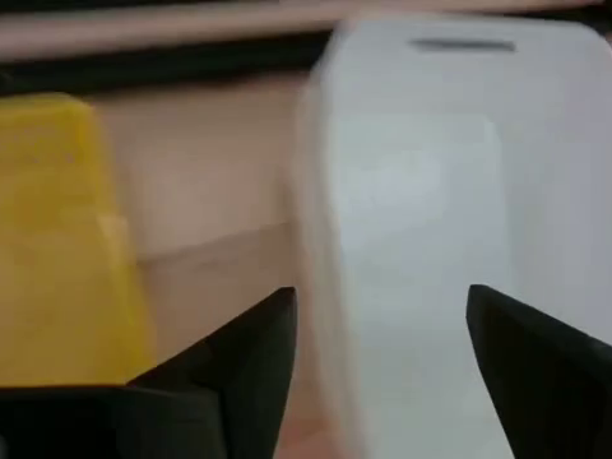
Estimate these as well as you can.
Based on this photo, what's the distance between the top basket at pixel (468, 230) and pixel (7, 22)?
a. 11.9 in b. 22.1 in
a.
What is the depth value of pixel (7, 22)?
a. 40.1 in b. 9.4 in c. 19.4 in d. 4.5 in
b.
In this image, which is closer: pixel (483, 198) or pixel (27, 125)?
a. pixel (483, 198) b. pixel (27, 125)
b.
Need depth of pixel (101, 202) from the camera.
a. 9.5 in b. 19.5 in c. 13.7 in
a.
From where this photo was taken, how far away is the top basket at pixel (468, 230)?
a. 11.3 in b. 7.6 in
a.
